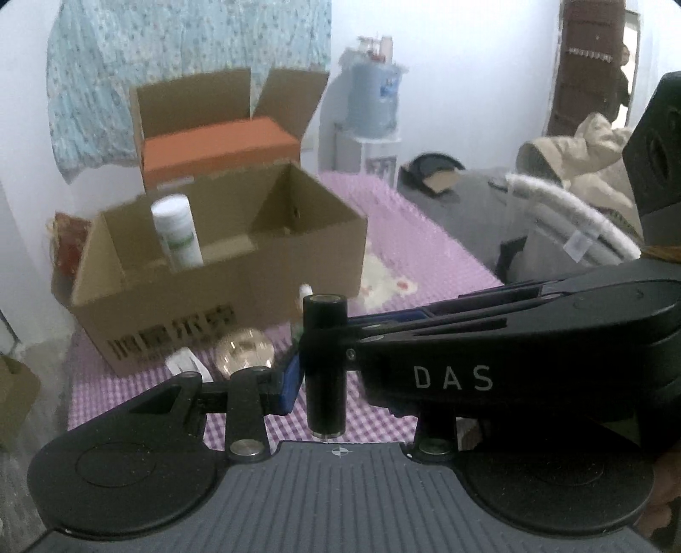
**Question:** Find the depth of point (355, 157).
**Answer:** 150.5 cm

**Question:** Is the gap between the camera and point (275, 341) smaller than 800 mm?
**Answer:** Yep

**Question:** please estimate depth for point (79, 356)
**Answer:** 28.0 cm

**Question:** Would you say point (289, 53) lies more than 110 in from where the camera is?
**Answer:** Nope

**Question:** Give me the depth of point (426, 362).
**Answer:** 7.9 cm

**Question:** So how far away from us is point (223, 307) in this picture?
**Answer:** 28.7 cm

